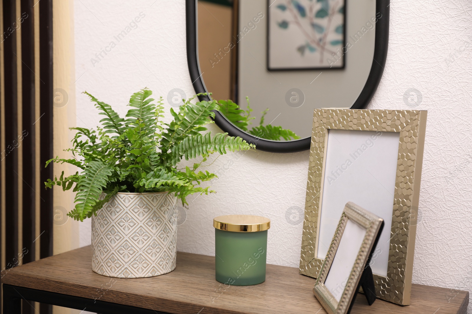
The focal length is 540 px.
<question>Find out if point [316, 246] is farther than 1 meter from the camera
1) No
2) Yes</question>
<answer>1</answer>
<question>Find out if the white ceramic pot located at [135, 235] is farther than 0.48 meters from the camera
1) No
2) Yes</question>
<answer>2</answer>
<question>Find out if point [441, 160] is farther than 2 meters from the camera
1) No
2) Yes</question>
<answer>1</answer>
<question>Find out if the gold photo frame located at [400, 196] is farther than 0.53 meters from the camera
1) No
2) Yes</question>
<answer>2</answer>
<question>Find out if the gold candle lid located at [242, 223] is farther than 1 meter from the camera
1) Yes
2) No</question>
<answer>2</answer>
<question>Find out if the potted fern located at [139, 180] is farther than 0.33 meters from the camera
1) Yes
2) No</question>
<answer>1</answer>
